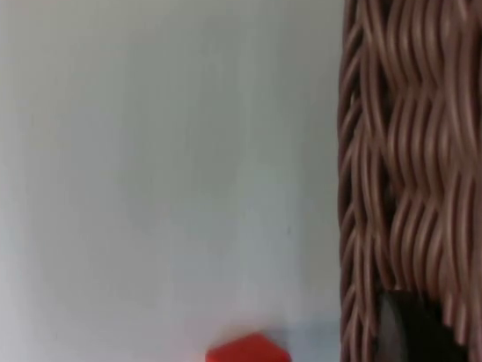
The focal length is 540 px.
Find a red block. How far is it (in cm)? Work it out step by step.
Location: (252, 358)
Opposite edges: (206, 357), (289, 357)
Span in the image = 289 - 206 = 83 px
Real span ~ 3.8 cm
Depth = focal length * real span / span in the image = 540 * 3.8 / 83 = 24.7 cm
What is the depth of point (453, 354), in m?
0.112
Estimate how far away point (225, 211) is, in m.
0.254
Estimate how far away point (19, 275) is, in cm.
21.3
